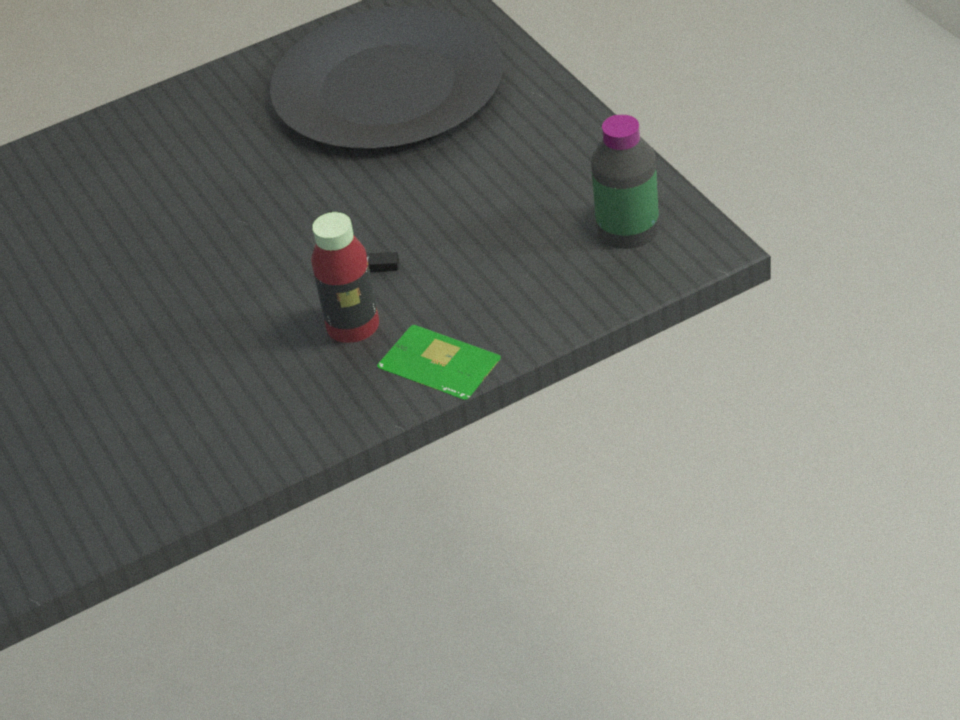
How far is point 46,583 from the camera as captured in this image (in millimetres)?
1400

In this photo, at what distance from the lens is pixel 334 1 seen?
3.55 meters

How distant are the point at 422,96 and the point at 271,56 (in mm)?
176

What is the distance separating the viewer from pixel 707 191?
3052mm

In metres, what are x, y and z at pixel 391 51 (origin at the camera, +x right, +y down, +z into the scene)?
(-0.085, -0.296, 1.825)

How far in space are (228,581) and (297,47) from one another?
977 millimetres

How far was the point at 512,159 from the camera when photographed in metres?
1.69

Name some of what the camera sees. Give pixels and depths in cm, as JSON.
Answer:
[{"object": "card", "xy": [439, 362], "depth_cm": 151.9}, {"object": "bottle", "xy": [624, 185], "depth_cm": 154.5}]

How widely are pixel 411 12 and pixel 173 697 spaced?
40.67 inches

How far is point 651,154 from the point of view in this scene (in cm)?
155.1

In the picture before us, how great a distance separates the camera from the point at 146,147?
1.76m

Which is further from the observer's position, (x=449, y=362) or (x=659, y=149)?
(x=659, y=149)

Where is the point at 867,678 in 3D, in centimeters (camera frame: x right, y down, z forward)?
(48.0, 39.5, 236.0)

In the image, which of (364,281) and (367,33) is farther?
(367,33)

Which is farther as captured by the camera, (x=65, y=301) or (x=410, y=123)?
(x=410, y=123)

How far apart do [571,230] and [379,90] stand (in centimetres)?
27.7

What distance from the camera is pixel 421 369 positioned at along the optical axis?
4.973ft

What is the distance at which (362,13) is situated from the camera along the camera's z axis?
6.090 ft
